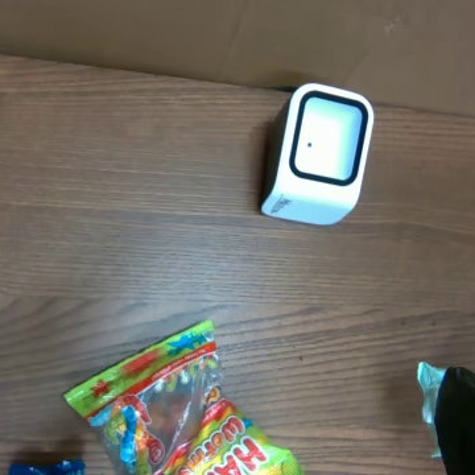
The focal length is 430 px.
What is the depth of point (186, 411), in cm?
36.4
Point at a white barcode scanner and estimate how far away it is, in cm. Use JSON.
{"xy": [326, 118], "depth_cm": 41.6}
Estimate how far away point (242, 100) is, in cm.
49.7
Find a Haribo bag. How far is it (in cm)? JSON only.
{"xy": [176, 430], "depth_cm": 35.7}
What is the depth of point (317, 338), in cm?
44.5
